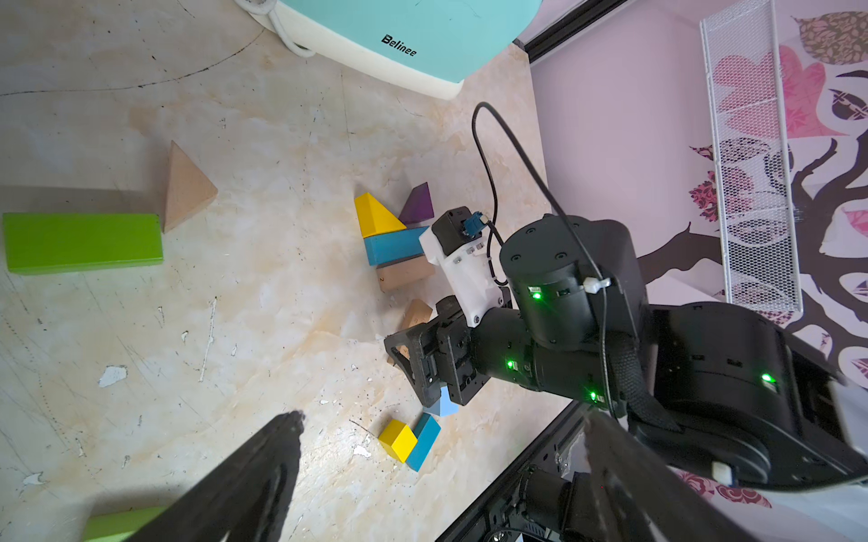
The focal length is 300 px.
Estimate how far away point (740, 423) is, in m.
0.15
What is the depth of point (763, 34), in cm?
47.1
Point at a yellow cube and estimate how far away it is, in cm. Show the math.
Position in the image: (396, 437)
Opposite edges: (383, 430), (412, 449)
Apparent size = √((412 − 383)² + (449 − 430)²) = 35 px
Actual size ≈ 3.5 cm
Distance = focal length × actual size / apparent size = 300 × 3.5 / 35 = 30.0 cm
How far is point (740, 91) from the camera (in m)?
0.49
